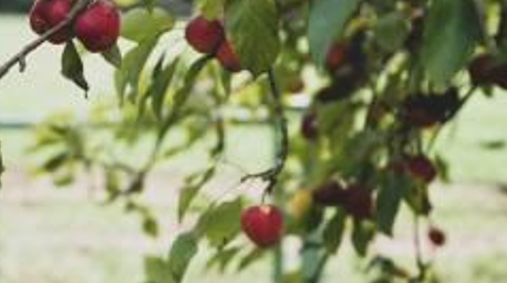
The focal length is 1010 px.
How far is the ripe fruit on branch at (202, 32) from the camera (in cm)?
99.0
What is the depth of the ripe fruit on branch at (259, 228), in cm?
124.9
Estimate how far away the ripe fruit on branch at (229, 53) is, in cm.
104.4
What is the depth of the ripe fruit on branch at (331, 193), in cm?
144.5
